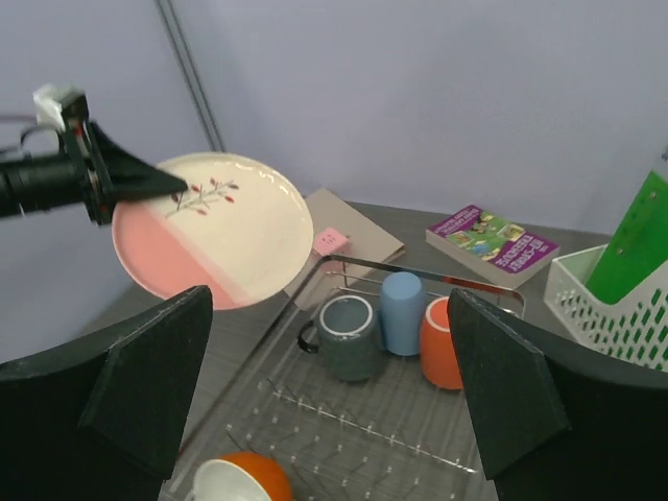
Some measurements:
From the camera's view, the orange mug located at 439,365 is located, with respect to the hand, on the right.
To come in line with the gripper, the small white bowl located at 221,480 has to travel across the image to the right.
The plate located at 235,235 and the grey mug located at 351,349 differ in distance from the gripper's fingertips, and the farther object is the grey mug.
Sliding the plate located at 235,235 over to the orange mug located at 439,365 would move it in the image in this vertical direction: down.
